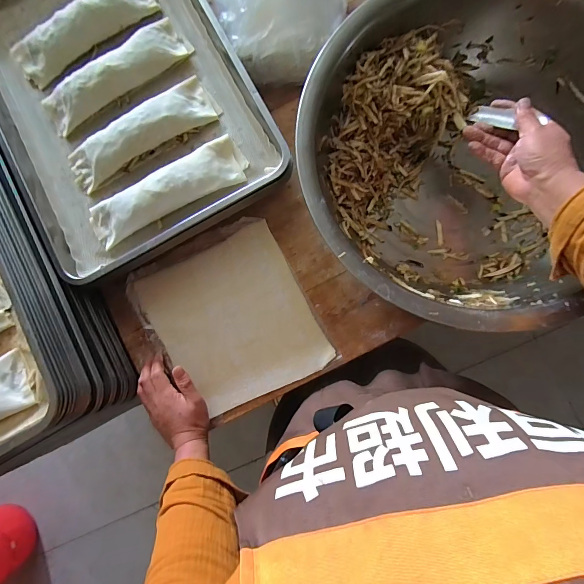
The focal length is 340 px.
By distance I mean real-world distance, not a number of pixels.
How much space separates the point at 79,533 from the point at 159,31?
5.878 ft

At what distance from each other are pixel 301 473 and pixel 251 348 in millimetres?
318

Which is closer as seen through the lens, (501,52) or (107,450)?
(501,52)

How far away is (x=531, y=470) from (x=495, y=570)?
59 mm

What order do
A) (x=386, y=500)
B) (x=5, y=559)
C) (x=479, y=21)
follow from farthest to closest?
(x=5, y=559) → (x=479, y=21) → (x=386, y=500)

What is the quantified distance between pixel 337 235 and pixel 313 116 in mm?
155

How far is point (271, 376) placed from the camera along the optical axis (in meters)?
0.55

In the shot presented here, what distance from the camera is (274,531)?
0.22 m

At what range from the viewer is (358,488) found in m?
0.22

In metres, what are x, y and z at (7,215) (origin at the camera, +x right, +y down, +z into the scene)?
(-0.413, -0.111, 0.486)

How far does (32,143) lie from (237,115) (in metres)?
0.35

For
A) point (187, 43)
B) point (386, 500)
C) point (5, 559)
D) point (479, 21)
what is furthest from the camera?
point (5, 559)

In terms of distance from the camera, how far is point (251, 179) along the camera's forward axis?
53.3 centimetres

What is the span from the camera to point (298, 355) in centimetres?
54.4

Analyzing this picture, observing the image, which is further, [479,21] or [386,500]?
[479,21]

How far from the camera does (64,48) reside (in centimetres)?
55.4

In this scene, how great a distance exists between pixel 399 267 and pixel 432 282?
0.187 feet

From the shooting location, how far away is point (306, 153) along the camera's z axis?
0.43 m

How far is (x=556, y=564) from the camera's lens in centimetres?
15.7

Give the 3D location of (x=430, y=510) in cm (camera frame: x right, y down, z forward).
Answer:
(8.1, 12.8, 19.6)

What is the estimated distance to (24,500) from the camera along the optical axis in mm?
1299

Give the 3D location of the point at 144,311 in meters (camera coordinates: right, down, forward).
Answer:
(-0.249, 0.034, 0.566)

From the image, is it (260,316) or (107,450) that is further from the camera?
(107,450)
